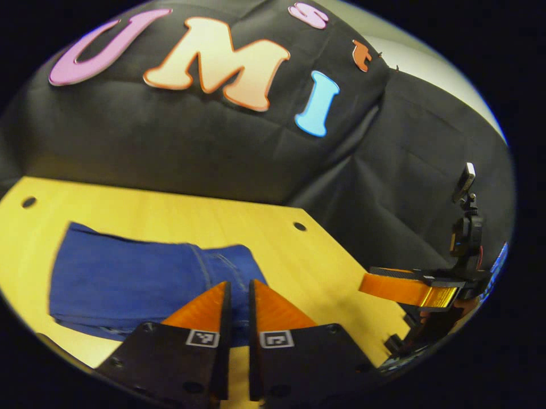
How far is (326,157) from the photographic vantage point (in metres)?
0.614

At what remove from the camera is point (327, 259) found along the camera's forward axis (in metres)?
0.553

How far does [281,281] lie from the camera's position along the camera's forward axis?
419 millimetres

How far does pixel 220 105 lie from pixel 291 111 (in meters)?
0.201

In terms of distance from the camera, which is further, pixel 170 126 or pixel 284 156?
pixel 284 156

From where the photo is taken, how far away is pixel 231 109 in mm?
411

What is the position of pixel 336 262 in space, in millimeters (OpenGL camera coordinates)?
(219, -216, -554)

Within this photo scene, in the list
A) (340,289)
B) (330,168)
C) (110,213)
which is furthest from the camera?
(330,168)

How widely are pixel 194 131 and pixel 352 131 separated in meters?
0.528

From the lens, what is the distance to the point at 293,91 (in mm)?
433

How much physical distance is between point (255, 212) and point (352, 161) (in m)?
0.415

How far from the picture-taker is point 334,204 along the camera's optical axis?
0.684m

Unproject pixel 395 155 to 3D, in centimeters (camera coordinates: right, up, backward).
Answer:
(42.4, 18.5, -49.6)

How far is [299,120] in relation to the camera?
0.487 m

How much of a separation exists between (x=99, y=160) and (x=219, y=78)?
1.339 ft

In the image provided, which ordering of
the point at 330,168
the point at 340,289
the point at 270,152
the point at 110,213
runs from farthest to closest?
the point at 330,168 > the point at 270,152 > the point at 340,289 > the point at 110,213

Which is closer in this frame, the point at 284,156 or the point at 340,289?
the point at 340,289

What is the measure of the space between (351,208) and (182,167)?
58.6 cm

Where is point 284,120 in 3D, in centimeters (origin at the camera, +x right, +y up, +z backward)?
(4.0, 27.7, -47.7)

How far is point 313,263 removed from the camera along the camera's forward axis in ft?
1.695

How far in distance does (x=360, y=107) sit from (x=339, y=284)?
2.228 ft

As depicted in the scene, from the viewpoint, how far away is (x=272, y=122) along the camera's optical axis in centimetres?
47.2
